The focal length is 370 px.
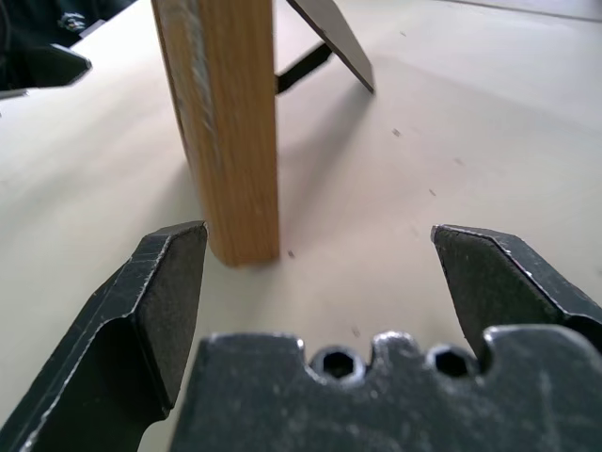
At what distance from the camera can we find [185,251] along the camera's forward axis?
0.08 metres

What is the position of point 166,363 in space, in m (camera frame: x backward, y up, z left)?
(-0.067, -0.025, 0.024)

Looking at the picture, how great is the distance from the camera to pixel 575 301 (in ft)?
0.20

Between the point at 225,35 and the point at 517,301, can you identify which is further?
the point at 225,35

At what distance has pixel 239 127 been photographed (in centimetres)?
12.9

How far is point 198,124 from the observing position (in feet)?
0.42

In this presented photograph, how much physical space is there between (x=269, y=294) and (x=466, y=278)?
0.08 metres

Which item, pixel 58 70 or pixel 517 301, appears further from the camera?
pixel 58 70

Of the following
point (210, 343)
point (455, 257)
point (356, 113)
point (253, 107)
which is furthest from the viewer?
point (356, 113)

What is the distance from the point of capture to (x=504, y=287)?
0.07 metres

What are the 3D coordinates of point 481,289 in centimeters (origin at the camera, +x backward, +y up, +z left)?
(-8.0, -1.4, -4.0)

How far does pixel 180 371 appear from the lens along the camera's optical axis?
0.07 m

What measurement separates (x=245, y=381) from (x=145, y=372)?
0.078ft

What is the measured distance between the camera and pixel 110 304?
6.1 cm

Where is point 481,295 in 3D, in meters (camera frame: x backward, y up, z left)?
(-0.080, -0.015, -0.040)

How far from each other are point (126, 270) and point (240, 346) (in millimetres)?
29

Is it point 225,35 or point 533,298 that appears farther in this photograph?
point 225,35

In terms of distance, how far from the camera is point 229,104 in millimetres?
124

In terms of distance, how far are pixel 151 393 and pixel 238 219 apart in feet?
0.28

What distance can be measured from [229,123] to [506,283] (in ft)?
0.32

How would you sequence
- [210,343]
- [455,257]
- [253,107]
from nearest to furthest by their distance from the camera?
[210,343], [455,257], [253,107]

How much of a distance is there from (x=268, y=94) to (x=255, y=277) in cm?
7.5

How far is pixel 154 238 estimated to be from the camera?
0.256 feet
